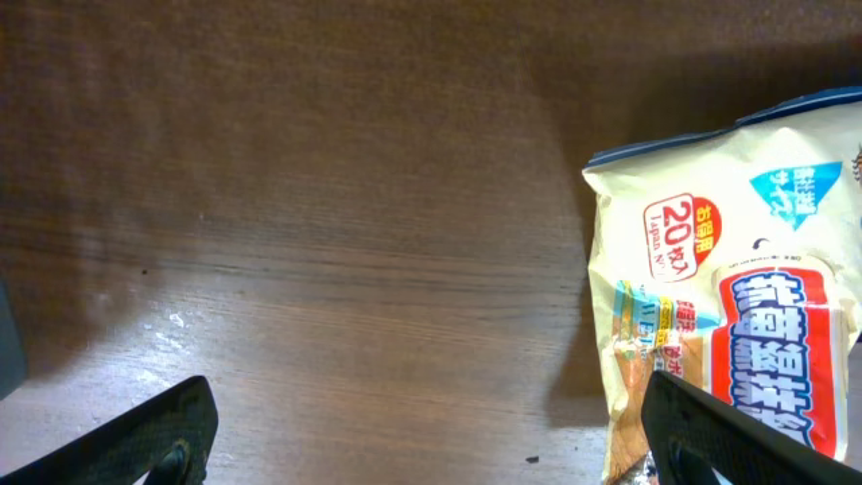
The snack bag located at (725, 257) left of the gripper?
Nope.
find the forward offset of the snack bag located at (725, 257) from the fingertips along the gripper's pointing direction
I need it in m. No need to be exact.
About 0.10 m.
